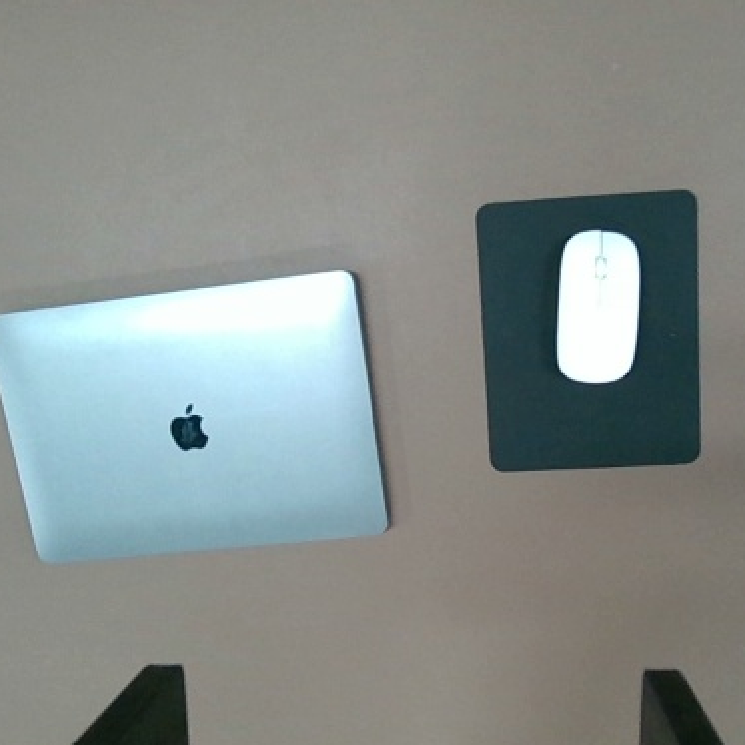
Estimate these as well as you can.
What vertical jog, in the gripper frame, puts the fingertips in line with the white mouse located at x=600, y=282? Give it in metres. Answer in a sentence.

The gripper's vertical error to the white mouse located at x=600, y=282, expressed in its own frame, is 0.124 metres up.

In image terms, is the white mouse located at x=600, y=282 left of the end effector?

No

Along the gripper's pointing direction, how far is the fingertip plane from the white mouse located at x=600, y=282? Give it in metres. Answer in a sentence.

To be level with the white mouse located at x=600, y=282, the gripper must still advance 0.414 metres.

